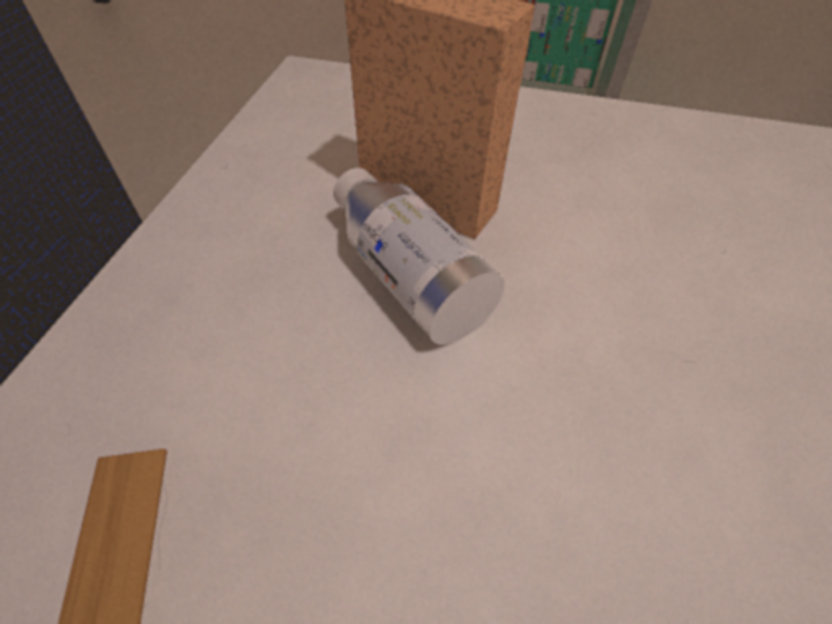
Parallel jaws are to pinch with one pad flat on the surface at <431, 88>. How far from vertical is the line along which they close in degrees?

90

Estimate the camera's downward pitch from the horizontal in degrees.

52

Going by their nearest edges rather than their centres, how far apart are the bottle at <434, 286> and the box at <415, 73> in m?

0.010

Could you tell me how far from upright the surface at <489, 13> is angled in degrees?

90

